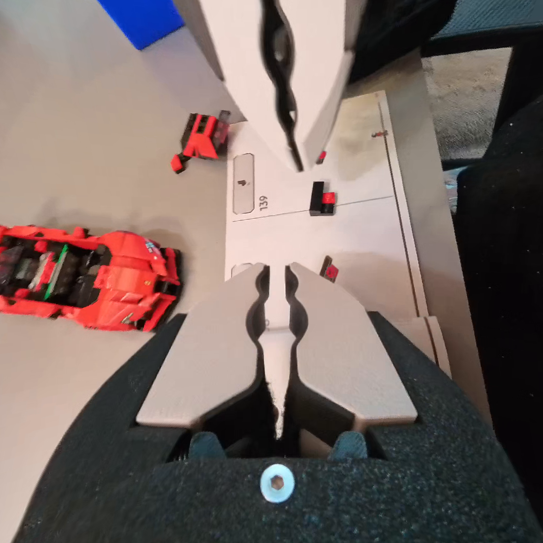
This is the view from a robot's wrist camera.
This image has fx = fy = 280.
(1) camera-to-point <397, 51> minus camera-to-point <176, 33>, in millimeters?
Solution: Around -88 mm
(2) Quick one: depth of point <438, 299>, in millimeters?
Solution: Around 163 mm
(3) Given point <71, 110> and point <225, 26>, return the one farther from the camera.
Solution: Point <71, 110>
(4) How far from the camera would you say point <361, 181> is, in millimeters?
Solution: Around 201 mm
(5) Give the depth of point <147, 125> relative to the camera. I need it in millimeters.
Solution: Around 277 mm
